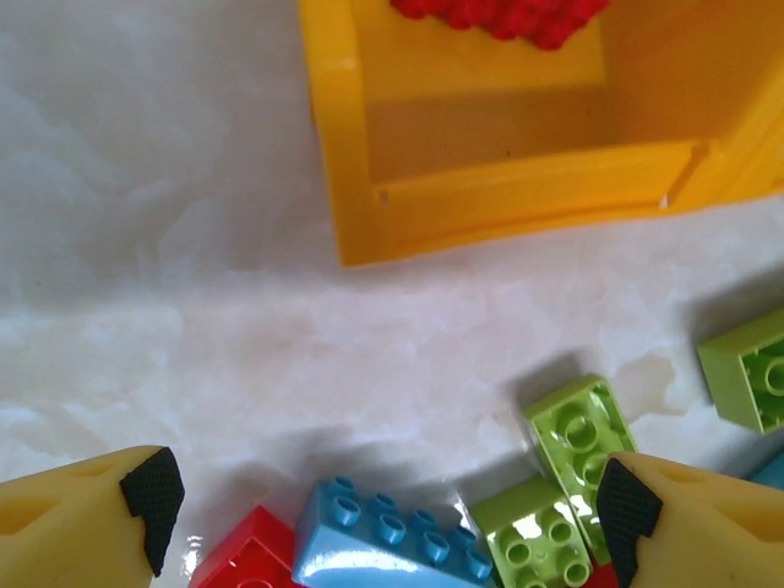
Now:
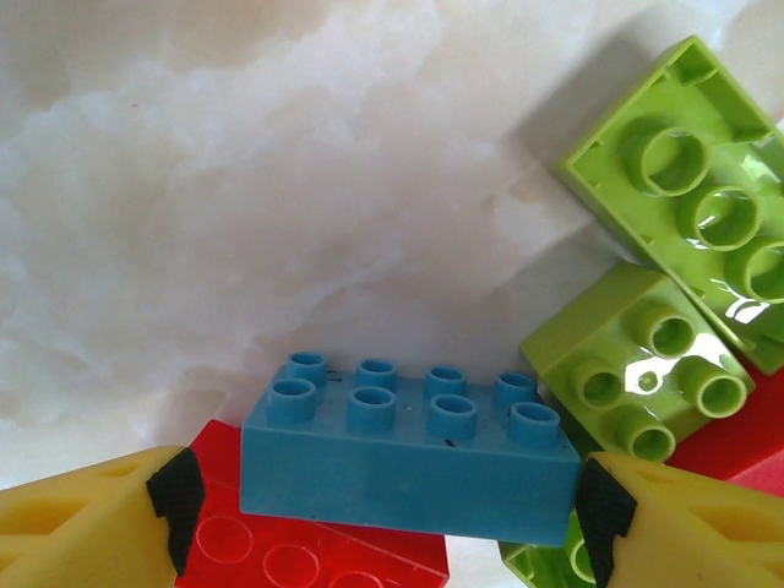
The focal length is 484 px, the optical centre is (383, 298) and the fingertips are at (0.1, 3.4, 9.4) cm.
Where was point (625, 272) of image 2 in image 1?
[541, 484]
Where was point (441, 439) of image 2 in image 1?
[428, 560]
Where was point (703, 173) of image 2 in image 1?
[593, 444]
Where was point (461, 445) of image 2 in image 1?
[439, 567]
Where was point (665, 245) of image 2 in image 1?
[566, 476]
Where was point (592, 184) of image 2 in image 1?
[539, 431]
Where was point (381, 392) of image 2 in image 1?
[396, 521]
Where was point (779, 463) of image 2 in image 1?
out of view
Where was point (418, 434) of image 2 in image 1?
[413, 553]
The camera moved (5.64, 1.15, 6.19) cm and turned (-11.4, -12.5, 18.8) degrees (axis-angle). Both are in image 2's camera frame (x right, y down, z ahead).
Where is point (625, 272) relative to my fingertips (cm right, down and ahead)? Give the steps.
Match in image 1: (541, 484)
Lens distortion: small
With the camera's turn undone = (541, 484) rotated by (11.4, 12.5, -18.8) degrees = (698, 314)
Parallax in x = 698 − 625 = 73 px
Pixels from centre = 698 − 383 = 315 px
Depth = (focal length × move right − pixels from centre × move ahead) ÷ parallax = (484 × 5.64 − 315 × 6.19) ÷ 73 = (2729.76 − 1949.85) ÷ 73 = 779.91 ÷ 73 = 10.7 cm
Right of the camera = (x − centre x) × depth ÷ focal length = (625 − 383) × 10.7 ÷ 484 = 5.3 cm
Down from the camera = (y − centre y) × depth ÷ focal length = (272 − 298) × 10.7 ÷ 484 = -0.6 cm
Offset = (right, down, depth) − fingertips = (5.3, -0.6, 10.7) − (0.1, 3.4, 9.4) = (5.2, -4.0, 1.3) cm
If I closed now, would that point be between the fingertips? no
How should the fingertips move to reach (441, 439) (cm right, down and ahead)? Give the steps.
Match in image 1: (428, 560)
Lens distortion: small
With the camera's turn undone = (428, 560) rotated by (11.4, 12.5, -18.8) degrees = (596, 415)
Parallax in x = 596 − 441 = 155 px
Pixels from centre = 596 − 383 = 213 px
Depth = (focal length × move right − pixels from centre × move ahead) ÷ parallax = (484 × 5.64 − 213 × 6.19) ÷ 155 = (2729.76 − 1318.47) ÷ 155 = 1411.29 ÷ 155 = 9.1 cm
Right of the camera = (x − centre x) × depth ÷ focal length = (441 − 383) × 9.1 ÷ 484 = 1.1 cm
Down from the camera = (y − centre y) × depth ÷ focal length = (439 − 298) × 9.1 ÷ 484 = 2.7 cm
Offset = (right, down, depth) − fingertips = (1.1, 2.7, 9.1) − (0.1, 3.4, 9.4) = (1.0, -0.7, -0.3) cm
If I closed now, would that point be between the fingertips? yes
